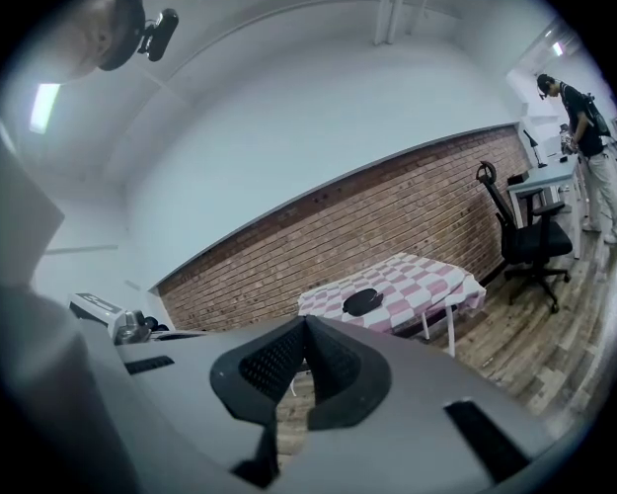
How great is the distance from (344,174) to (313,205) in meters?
0.319

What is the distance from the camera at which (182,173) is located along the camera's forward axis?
1094 millimetres

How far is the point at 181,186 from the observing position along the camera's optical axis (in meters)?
1.106

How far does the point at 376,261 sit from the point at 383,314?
62.4 centimetres

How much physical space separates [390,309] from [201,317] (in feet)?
5.996

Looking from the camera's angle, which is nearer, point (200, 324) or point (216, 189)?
point (216, 189)

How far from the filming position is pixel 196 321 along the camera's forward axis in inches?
55.34

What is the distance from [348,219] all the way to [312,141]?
2.046 feet

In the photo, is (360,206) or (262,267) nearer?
(360,206)

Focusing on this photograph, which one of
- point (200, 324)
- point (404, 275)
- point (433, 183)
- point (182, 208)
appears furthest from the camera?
point (200, 324)

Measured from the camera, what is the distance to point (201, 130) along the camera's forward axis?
102.4 cm

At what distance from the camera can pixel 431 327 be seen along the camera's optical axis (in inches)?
40.06

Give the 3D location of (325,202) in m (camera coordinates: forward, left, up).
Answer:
(1.083, -0.125, 0.336)

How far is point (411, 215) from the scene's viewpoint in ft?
3.245

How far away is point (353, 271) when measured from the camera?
1.085 metres

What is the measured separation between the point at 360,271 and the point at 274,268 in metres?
0.667

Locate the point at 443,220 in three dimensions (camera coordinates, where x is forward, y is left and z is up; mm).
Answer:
(943, -1083, 205)

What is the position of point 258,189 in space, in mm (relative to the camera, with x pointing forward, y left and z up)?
(1009, 365, 417)

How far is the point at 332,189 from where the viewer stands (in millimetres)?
1067

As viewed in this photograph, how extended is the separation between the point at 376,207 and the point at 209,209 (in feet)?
4.322

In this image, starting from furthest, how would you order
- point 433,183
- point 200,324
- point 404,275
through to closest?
point 200,324, point 433,183, point 404,275

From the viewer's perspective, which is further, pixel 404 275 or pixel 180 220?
pixel 180 220

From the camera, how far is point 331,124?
2.931 ft
